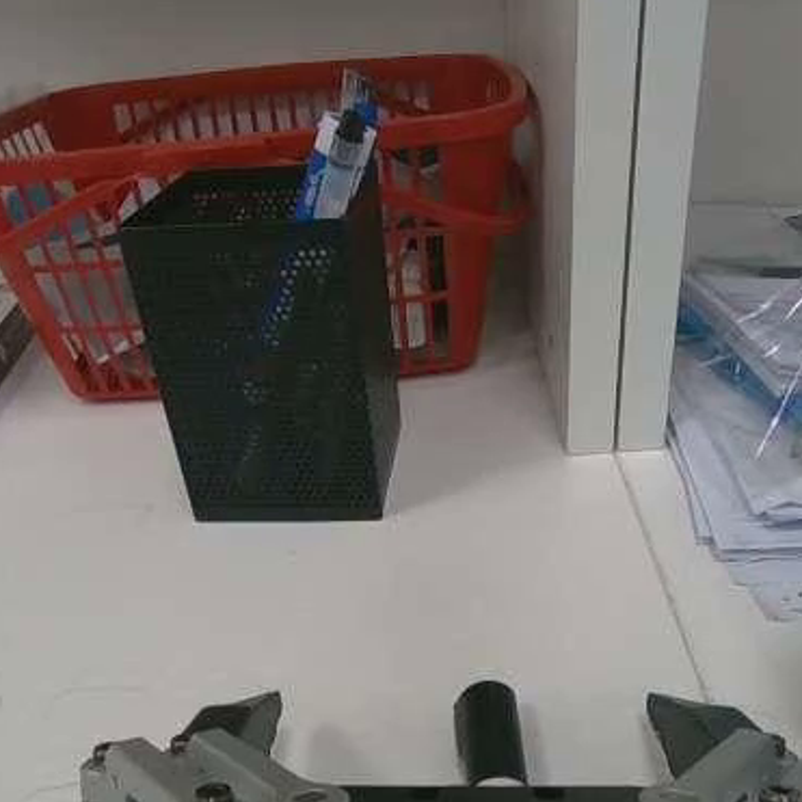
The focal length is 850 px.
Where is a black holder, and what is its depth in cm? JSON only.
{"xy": [264, 308], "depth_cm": 26.6}
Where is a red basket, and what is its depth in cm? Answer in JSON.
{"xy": [48, 176], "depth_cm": 31.7}
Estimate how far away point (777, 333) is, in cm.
31.1
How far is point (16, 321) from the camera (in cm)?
45.8
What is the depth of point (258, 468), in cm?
30.1
